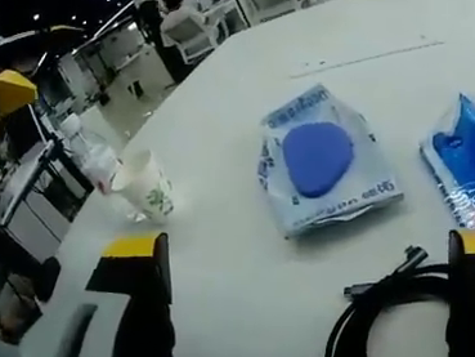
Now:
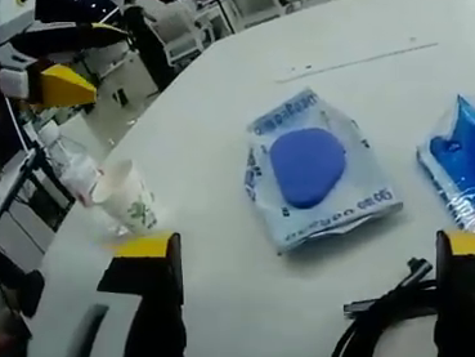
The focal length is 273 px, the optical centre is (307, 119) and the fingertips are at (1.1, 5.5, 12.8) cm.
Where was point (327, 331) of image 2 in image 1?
[328, 312]
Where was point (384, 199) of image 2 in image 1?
[386, 190]
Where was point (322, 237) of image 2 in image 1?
[327, 224]
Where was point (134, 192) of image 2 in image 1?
[153, 180]
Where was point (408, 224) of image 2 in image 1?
[409, 215]
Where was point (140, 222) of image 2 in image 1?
[158, 209]
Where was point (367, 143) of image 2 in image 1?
[374, 137]
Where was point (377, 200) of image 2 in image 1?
[380, 191]
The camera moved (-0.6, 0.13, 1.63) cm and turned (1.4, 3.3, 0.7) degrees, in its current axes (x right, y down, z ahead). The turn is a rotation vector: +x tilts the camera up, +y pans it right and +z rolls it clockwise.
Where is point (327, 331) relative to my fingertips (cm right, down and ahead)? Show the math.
In image 1: (328, 312)
Lens distortion: large, but it has little effect on this depth
With the camera's turn undone = (328, 312) rotated by (-1.4, -3.3, -0.7) degrees = (315, 321)
Disparity in x = 315 - 327 = -12 px
Pixels from centre = 315 - 307 = 8 px
Depth = (focal length * move right - pixels from centre * move ahead) / disparity = (273 * (-0.6) - 8 * 1.63) / (-12) = (-163.8 - 13.04) / (-12) = -176.84 / (-12) = 14.7 cm
Right of the camera ≈ 1.4 cm
Down from the camera ≈ 14.8 cm
Offset = (right, down, depth) - fingertips = (1.4, 14.8, 14.7) - (1.1, 5.5, 12.8) = (0.3, 9.3, 1.9) cm
Between the fingers? no
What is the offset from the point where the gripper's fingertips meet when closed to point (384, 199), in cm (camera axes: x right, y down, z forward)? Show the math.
In image 1: (386, 190)
Lens distortion: small
With the camera's turn undone = (386, 190) rotated by (-1.4, -3.3, -0.7) degrees = (371, 195)
Disparity in x = 371 - 384 = -13 px
Pixels from centre = 371 - 307 = 64 px
Depth = (focal length * move right - pixels from centre * move ahead) / disparity = (273 * (-0.6) - 64 * 1.63) / (-13) = (-163.8 - 104.32) / (-13) = -268.12 / (-13) = 20.6 cm
Right of the camera ≈ 6.2 cm
Down from the camera ≈ 6.4 cm
Offset = (right, down, depth) - fingertips = (6.2, 6.4, 20.6) - (1.1, 5.5, 12.8) = (5.1, 0.9, 7.8) cm
Between the fingers? no
